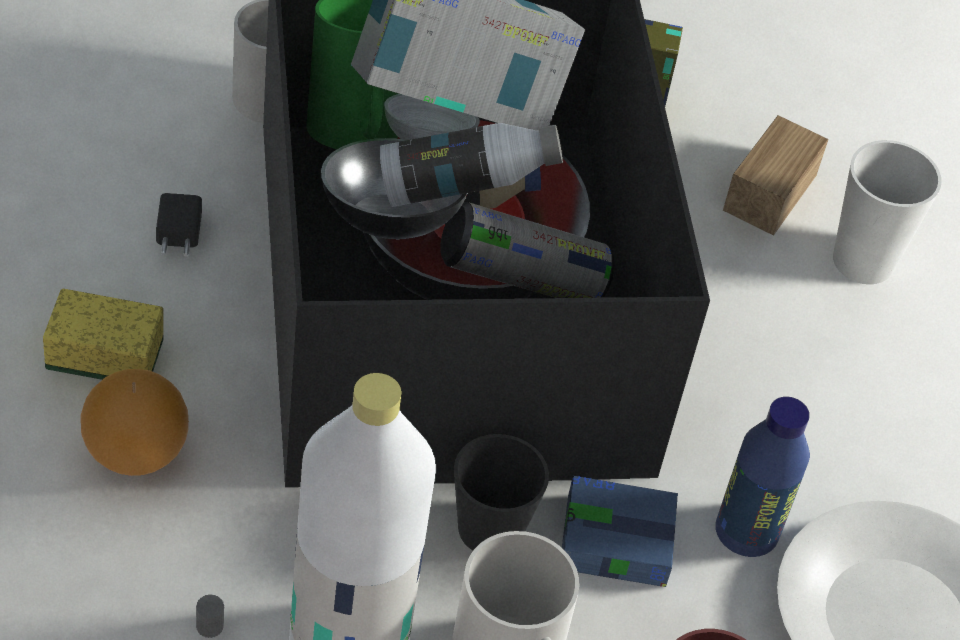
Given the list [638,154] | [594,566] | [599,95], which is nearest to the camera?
[594,566]

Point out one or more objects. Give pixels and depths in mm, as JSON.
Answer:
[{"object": "bottle", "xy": [765, 480], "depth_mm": 1580}, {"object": "box", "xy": [620, 530], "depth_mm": 1623}]

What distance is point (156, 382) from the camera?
1611 mm

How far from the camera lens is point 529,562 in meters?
1.533

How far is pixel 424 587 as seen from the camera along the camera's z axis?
1604mm

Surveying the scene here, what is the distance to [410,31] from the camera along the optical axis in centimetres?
162.9

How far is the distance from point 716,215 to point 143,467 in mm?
589

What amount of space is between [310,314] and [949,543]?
552 millimetres

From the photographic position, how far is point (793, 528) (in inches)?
66.03

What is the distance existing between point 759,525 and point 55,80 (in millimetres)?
767

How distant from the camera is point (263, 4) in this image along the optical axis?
1880mm

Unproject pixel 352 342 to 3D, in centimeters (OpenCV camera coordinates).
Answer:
(-9.2, 1.6, 152.0)

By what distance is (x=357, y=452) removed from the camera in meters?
1.340

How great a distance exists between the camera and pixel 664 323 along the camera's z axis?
154.3 centimetres

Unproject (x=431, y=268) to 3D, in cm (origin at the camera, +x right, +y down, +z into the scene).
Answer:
(-4.2, -4.4, 180.5)

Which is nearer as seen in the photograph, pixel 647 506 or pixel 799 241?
pixel 647 506

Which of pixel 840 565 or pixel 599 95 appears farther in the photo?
pixel 599 95

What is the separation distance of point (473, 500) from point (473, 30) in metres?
0.368
